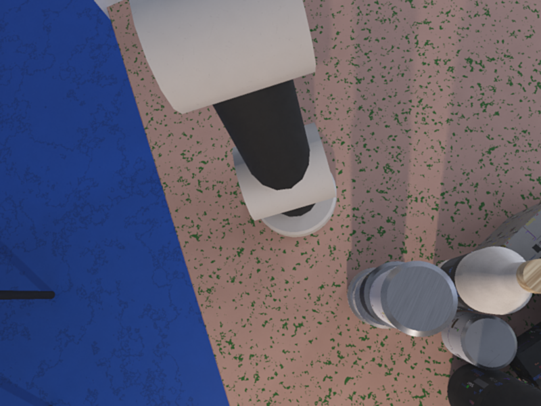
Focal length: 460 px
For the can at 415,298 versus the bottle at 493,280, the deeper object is the bottle.
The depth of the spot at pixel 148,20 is 30.2 cm.
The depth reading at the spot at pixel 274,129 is 42.9 cm.
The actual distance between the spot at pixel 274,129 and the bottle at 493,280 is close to 27.6 cm.
